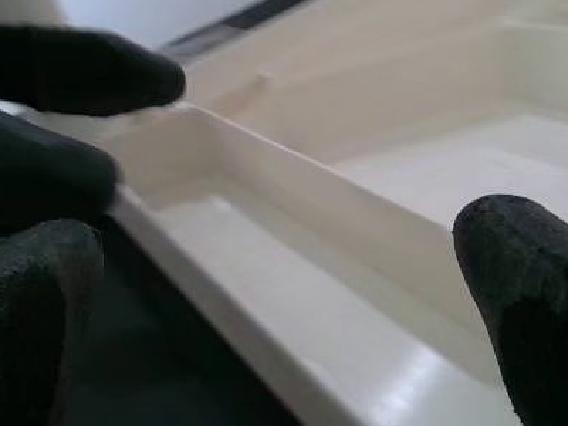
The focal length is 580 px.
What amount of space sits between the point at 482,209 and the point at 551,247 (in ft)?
0.063

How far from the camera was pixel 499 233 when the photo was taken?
90 mm

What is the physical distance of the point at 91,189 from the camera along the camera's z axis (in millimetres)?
121

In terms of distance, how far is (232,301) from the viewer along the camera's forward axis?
145 mm

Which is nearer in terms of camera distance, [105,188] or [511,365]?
[511,365]

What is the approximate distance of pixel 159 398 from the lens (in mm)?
163

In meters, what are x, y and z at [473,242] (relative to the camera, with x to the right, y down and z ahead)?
(0.031, 0.005, 0.098)

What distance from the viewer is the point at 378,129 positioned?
0.252m

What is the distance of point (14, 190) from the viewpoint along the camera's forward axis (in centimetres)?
11.6

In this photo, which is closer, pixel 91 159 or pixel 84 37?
pixel 91 159

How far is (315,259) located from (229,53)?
11.6 cm

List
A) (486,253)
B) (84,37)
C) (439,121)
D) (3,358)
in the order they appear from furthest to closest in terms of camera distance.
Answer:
(439,121)
(84,37)
(486,253)
(3,358)

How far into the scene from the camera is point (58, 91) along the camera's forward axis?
0.189m

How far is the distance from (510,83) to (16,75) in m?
0.199

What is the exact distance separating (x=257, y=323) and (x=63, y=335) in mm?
58

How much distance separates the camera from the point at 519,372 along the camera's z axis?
86mm

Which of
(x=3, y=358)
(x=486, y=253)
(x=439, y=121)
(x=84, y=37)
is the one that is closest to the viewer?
(x=3, y=358)

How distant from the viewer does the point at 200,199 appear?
237 mm

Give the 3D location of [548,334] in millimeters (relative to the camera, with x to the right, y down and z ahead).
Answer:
(34, 15, 78)

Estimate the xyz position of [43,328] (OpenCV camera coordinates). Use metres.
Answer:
(-0.033, 0.016, 0.077)

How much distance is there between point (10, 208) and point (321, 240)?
0.108 meters

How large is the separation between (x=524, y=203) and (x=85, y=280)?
0.234 ft

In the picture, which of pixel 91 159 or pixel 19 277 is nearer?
pixel 19 277
